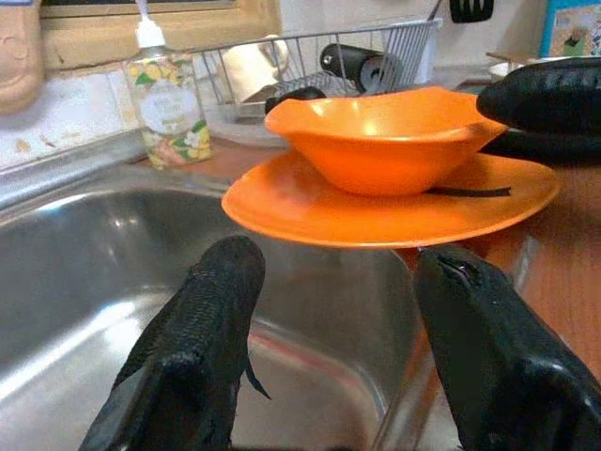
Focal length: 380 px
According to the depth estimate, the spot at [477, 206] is 26 cm from the camera.
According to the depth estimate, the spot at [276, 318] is 37 cm from the camera.
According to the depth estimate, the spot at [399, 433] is 14 cm from the camera.
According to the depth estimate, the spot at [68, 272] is 39 cm from the camera.
